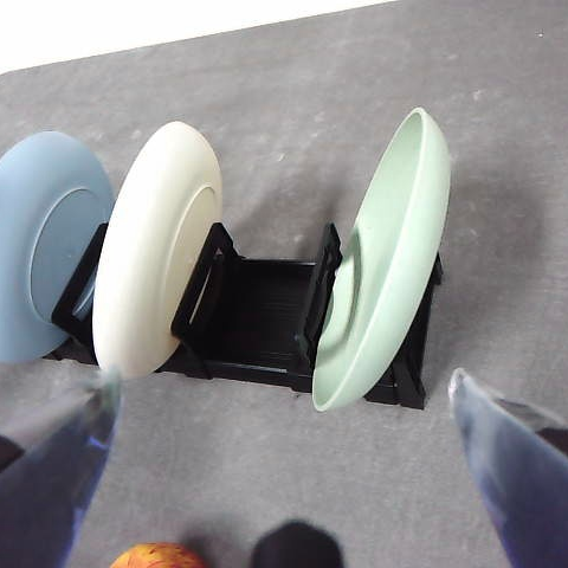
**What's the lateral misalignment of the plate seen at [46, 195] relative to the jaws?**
18 centimetres to the left

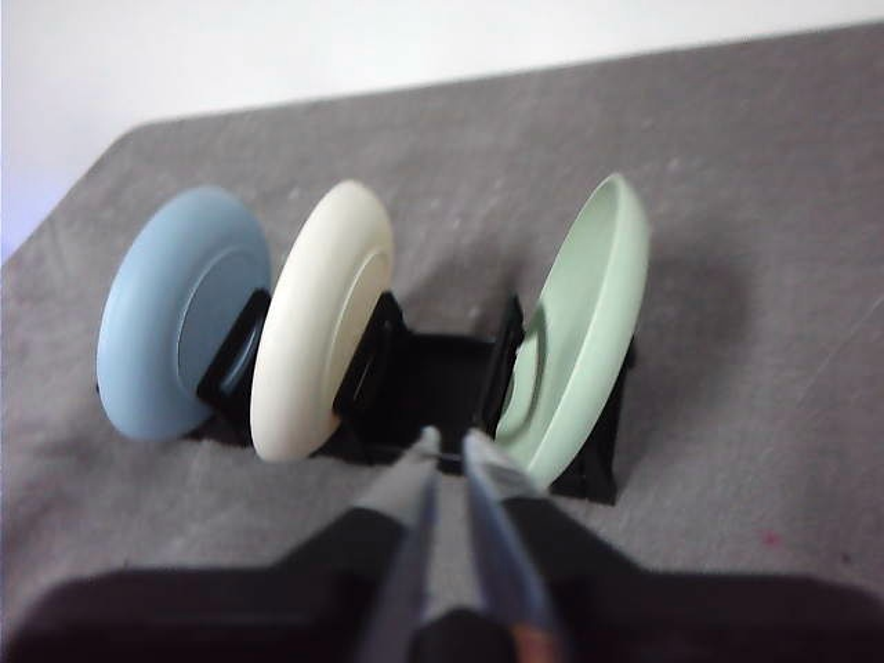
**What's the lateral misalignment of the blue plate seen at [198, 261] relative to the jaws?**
17 centimetres to the left

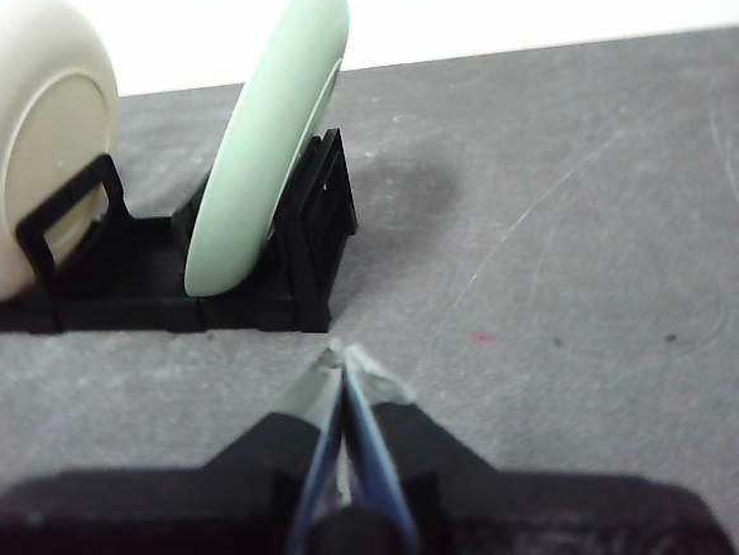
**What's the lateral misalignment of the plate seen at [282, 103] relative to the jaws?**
3 centimetres to the left

